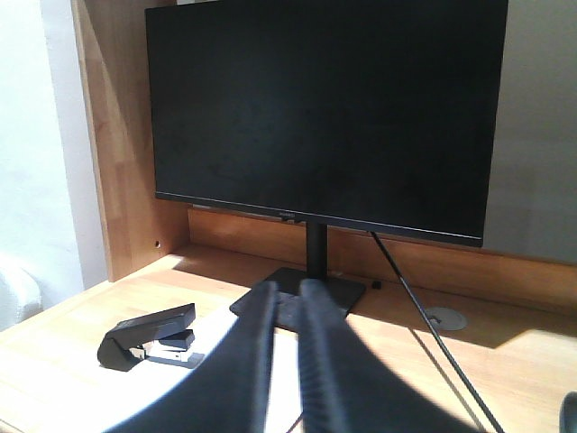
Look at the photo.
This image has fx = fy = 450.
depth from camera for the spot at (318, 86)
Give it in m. Around 0.608 metres.
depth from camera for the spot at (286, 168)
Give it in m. Around 0.666 metres.
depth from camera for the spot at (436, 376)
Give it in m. Around 0.570 metres.
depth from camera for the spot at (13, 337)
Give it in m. Around 0.654 metres.
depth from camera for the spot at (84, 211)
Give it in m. Around 0.838 metres.
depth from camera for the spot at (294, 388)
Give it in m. Around 0.528 metres.
